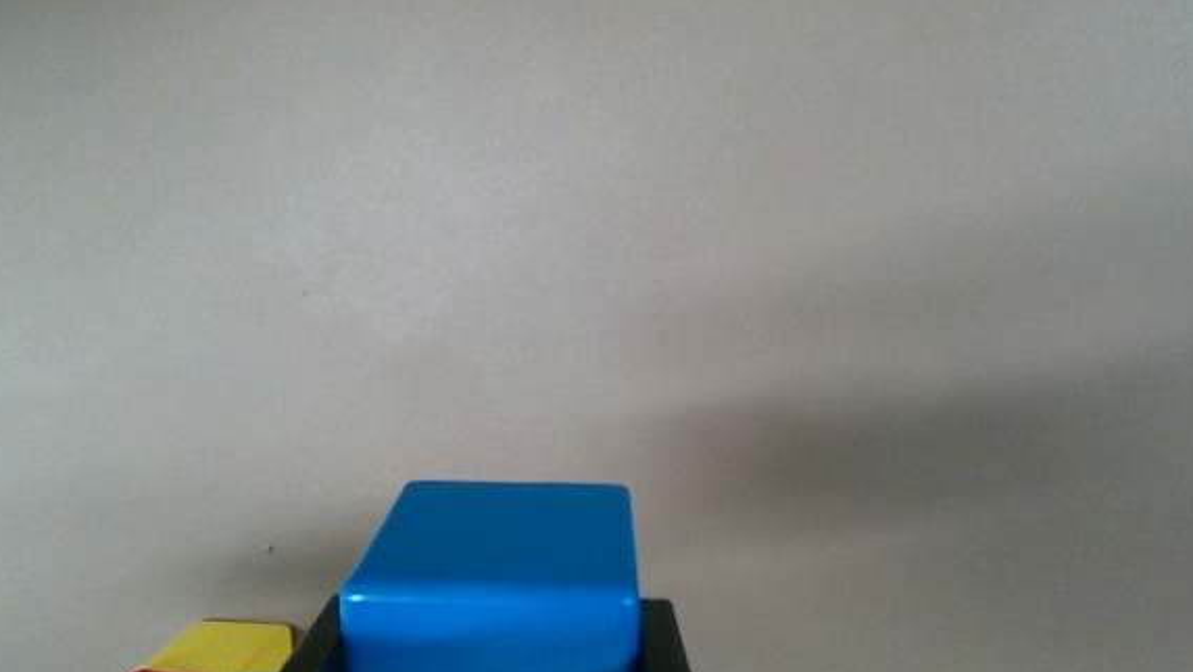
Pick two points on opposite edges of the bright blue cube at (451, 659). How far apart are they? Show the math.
Actual size ≈ 4.9 cm
Endpoints: (347, 659), (637, 659)
Size in pixels = 637 − 347 = 290 px
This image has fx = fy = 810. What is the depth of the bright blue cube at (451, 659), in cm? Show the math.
Distance = focal length × actual size / size in pixels = 810 × 4.9 / 290 = 13.7 cm
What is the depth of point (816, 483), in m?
0.33
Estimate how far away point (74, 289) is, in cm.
37.3
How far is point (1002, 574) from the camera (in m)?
0.32
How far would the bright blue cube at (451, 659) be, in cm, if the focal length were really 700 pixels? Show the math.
Distance = focal length × actual size / size in pixels = 700 × 4.9 / 290 = 11.8 cm
